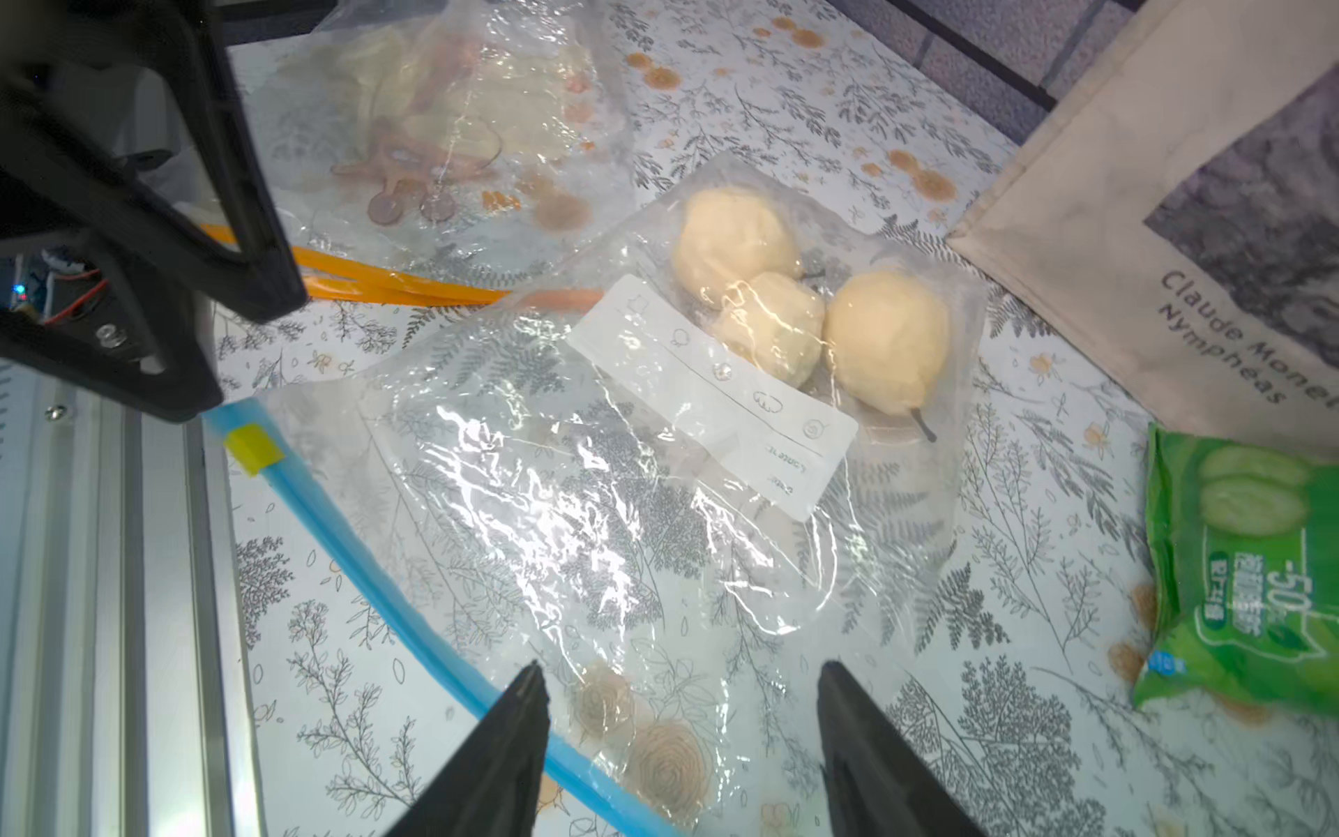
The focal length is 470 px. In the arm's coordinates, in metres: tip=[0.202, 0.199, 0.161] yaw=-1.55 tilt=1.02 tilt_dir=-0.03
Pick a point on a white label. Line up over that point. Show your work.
White label: at (710, 395)
Spot straight below the gripper: (649, 715)
Gap right in the picture ≈ 0.033 m
Gap up in the picture ≈ 0.168 m
Picture right, in the arm's axes = (cos(yaw), sin(yaw)) = (cos(-1.55), sin(-1.55)) = (0.021, -1.000)
Picture up, in the arm's axes = (-sin(yaw), cos(yaw)) = (1.000, 0.021)
Move = gap right * picture right + gap up * picture up = 0.033 * (0.021, -1.000) + 0.168 * (1.000, 0.021) = (0.169, -0.029) m
Target = tip + move = (0.202, 0.199) + (0.169, -0.029) = (0.371, 0.170) m
Length of the move = sqrt(0.169^2 + (-0.029)^2) = 0.171 m
Lined up before moving (within 0.02 m)? 0.171 >= 0.02, so no
